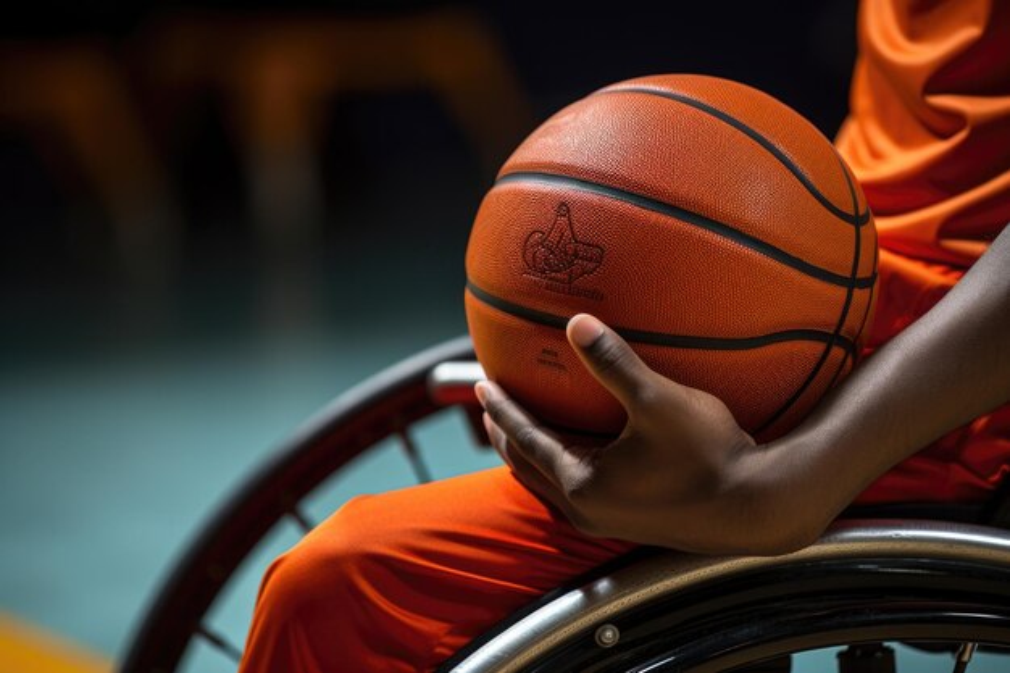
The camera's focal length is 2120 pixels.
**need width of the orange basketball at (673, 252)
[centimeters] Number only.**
24

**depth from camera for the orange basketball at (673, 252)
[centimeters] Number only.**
123

